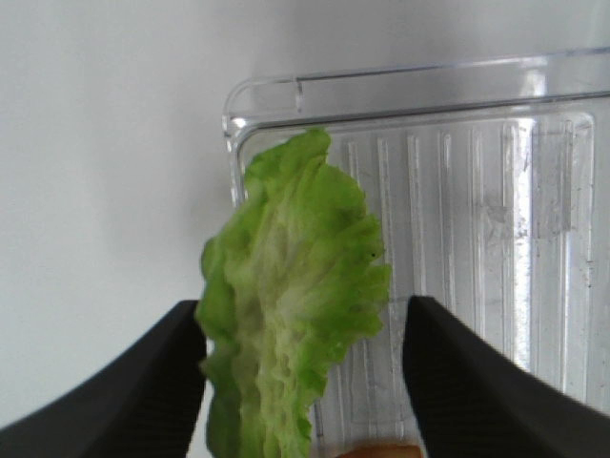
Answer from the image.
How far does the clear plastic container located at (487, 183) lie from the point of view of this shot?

18 centimetres.

